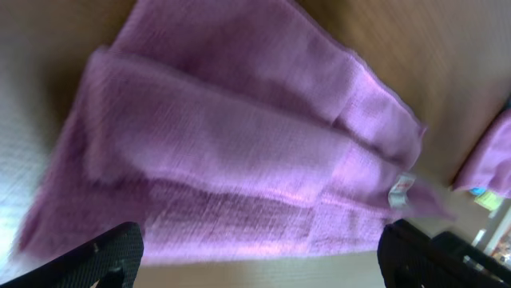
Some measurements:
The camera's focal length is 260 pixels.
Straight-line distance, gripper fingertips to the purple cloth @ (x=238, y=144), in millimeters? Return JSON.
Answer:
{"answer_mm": 39}
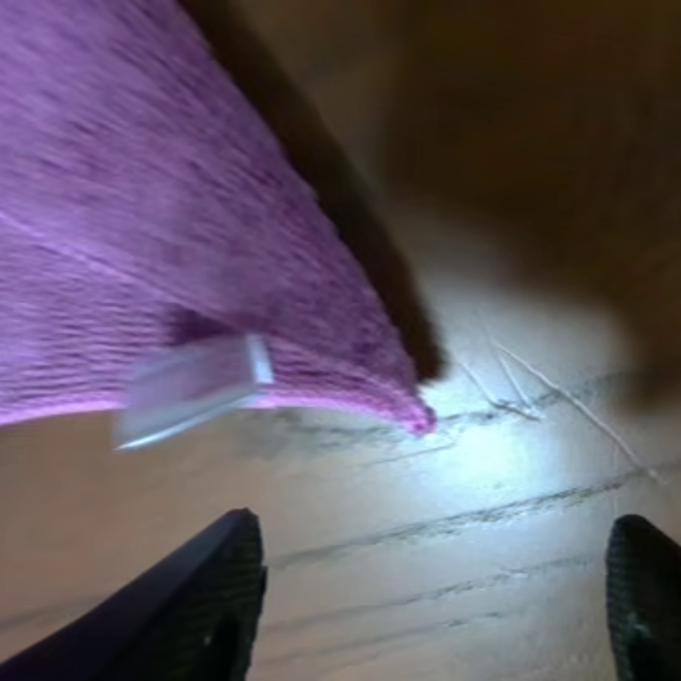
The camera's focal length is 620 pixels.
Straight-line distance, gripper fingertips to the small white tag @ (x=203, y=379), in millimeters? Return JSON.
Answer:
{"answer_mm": 46}
